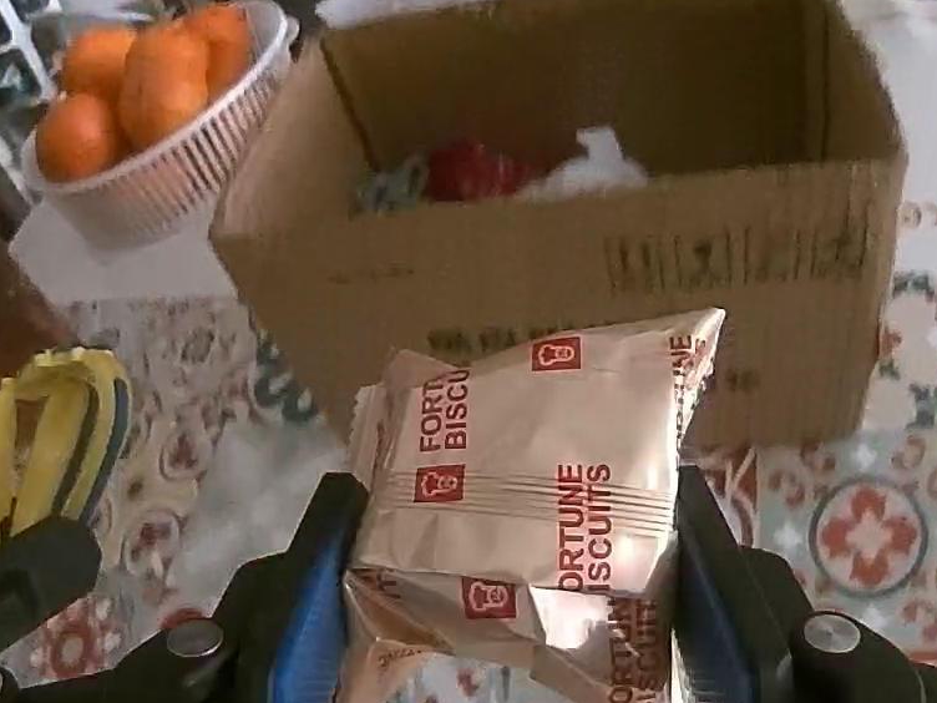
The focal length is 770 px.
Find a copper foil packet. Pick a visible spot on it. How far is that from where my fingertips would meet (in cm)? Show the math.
Where the fingertips would meet: at (513, 501), depth ≈ 12.9 cm
Copper foil packet: at (520, 475), depth ≈ 9.7 cm
Forward = object depth − fingertip depth = 9.7 − 12.9 = -3.2 cm
Right of the fingertips ≈ 0.1 cm
Down from the fingertips ≈ -1.3 cm
Distance = √(forward² + right² + down²) = √((-3.2)² + 0.1² + (-1.3)²) = 3.5 cm
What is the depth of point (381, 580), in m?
0.095
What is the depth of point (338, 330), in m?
0.277
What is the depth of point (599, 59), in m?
0.337
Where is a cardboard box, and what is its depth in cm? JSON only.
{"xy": [734, 81], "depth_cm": 33.7}
